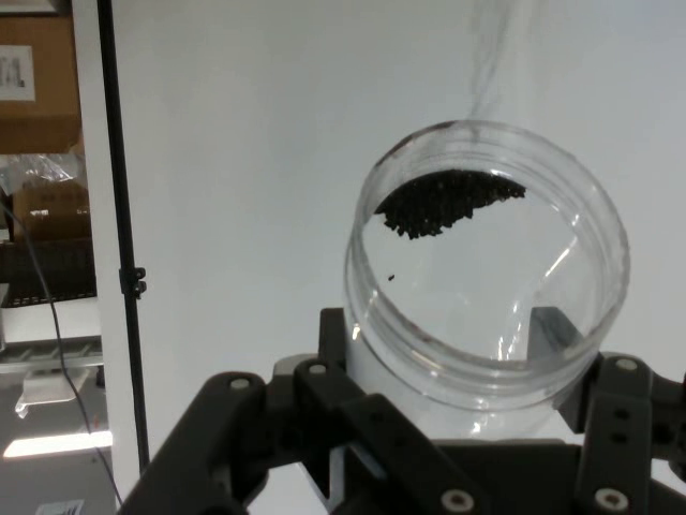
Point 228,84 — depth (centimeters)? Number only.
105.2
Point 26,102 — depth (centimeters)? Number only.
116.9
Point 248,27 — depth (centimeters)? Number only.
103.3
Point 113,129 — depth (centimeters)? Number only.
85.9
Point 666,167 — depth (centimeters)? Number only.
108.6
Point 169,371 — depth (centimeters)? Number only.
116.4
